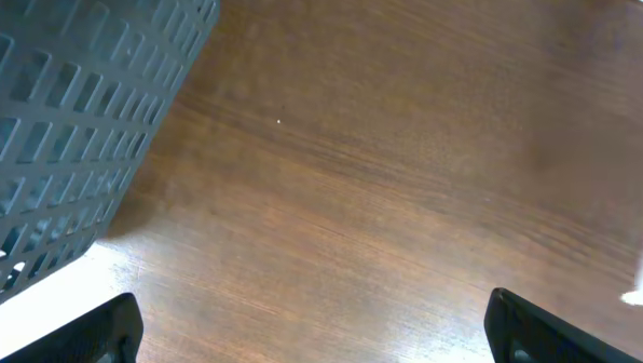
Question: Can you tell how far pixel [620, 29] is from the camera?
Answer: That's 14.8 inches.

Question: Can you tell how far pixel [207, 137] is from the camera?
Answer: That's 14.8 inches.

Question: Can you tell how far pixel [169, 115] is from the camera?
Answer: That's 14.7 inches.

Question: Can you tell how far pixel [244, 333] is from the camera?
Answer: That's 15.1 inches.

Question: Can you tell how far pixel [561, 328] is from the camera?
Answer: That's 2.8 inches.

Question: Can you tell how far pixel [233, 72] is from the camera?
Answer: That's 14.7 inches.

